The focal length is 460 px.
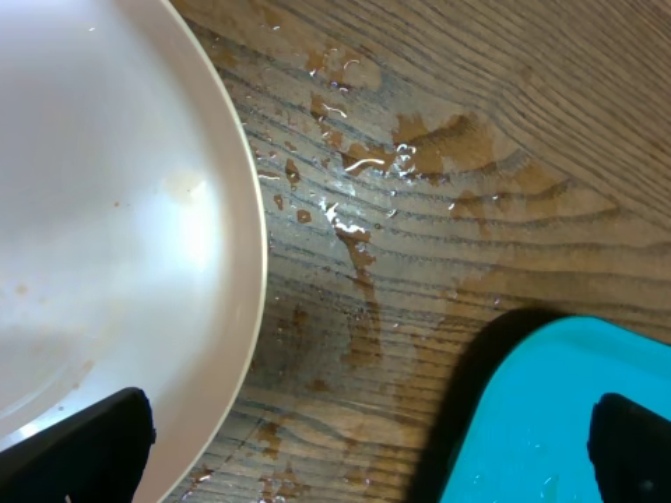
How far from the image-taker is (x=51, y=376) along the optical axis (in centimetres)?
14.1

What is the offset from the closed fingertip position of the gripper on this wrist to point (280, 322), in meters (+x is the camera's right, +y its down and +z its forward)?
(-0.026, -0.009, 0.068)

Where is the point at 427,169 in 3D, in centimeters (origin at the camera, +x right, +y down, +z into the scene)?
(3.5, -3.1, 17.2)

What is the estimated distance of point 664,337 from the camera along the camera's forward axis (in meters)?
0.224

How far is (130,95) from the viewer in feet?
0.440

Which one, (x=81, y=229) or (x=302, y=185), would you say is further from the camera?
(x=302, y=185)

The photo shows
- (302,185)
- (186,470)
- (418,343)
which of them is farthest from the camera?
(418,343)

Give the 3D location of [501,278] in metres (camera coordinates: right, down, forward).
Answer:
(0.071, 0.012, 0.188)

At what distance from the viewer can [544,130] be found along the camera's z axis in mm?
186

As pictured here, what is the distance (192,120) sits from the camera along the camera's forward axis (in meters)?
0.136

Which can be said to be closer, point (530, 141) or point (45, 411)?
point (45, 411)

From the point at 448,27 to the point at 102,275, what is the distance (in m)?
0.146

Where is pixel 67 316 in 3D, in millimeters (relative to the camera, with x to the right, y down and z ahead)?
(-79, 19, 140)

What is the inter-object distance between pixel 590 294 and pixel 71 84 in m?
0.218

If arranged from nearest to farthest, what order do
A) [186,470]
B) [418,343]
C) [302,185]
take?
[186,470] < [302,185] < [418,343]

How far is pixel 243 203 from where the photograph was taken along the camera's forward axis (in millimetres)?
134

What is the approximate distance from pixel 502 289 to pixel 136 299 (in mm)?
140

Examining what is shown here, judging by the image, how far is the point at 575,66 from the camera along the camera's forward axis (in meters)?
0.186

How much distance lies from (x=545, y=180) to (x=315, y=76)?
4.22 inches

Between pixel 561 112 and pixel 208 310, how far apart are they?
0.162 meters

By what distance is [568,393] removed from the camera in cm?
20.3

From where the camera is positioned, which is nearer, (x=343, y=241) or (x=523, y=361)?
(x=343, y=241)

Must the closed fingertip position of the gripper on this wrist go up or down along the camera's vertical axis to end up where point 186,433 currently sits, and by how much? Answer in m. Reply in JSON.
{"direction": "down", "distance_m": 0.020}

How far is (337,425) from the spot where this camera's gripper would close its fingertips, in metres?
0.086

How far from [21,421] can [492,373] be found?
16.2 centimetres

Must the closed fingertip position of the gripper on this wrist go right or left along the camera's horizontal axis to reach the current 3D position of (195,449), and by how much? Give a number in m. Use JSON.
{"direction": "left", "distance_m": 0.047}

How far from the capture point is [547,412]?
0.201 m
